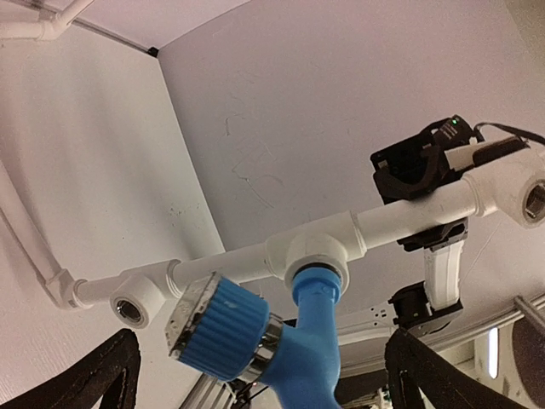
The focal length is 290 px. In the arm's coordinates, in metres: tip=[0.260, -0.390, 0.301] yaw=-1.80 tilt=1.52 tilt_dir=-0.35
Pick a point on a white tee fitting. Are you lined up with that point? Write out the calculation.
White tee fitting: at (329, 240)
Going straight down, the gripper lands at: (263, 346)
Error right in the picture ~ 0.035 m
Error up in the picture ~ 0.081 m
Picture right, in the arm's axes = (cos(yaw), sin(yaw)) = (cos(-1.80), sin(-1.80)) = (-0.227, -0.974)
Picture up, in the arm's axes = (-sin(yaw), cos(yaw)) = (0.974, -0.227)
Move = error right * picture right + error up * picture up = 0.035 * (-0.227, -0.974) + 0.081 * (0.974, -0.227) = (0.071, -0.052) m
Goal = tip + move = (0.260, -0.390) + (0.071, -0.052) = (0.331, -0.442) m
Distance to move = sqrt(0.071**2 + (-0.052)**2) = 0.088 m
Lined up (within 0.02 m)? 0.088 >= 0.02, so no
